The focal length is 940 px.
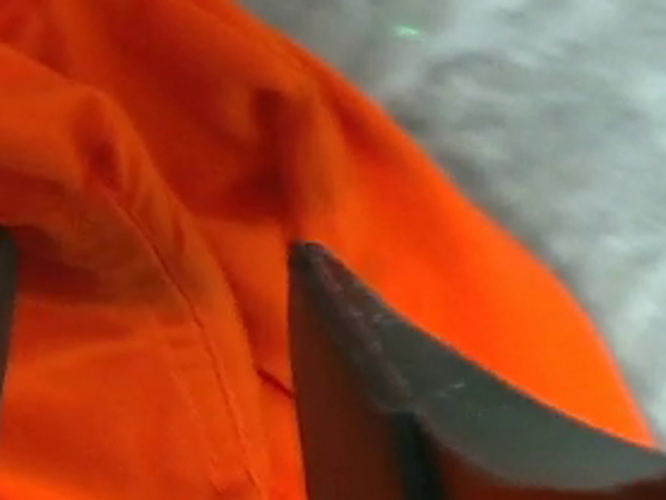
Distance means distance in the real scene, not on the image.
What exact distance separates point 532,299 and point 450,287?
2.6 centimetres

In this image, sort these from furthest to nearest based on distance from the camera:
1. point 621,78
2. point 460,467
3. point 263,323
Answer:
point 621,78 > point 263,323 > point 460,467

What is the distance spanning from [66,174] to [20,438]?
0.191 ft

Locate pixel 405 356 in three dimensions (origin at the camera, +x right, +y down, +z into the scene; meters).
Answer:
(0.007, 0.011, 0.100)

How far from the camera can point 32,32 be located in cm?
14.4

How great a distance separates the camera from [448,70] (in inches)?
7.76

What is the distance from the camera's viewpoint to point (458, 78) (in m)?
0.199

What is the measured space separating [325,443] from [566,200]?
0.137 metres

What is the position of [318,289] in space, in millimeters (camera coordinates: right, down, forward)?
(-2, 5, 122)

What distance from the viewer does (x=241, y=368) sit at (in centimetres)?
17.8

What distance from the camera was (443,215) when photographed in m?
0.199

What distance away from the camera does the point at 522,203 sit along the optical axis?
0.227 meters

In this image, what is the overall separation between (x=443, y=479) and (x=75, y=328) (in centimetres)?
11.3

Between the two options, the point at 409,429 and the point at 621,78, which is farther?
the point at 621,78

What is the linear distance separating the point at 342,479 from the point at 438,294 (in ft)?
0.368

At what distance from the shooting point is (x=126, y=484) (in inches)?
7.17

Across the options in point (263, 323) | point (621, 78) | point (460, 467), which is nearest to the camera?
point (460, 467)

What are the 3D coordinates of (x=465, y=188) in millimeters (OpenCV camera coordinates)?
(29, -14, 217)

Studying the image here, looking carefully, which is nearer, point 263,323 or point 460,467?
point 460,467

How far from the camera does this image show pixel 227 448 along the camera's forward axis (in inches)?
7.24

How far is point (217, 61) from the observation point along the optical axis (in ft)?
0.510
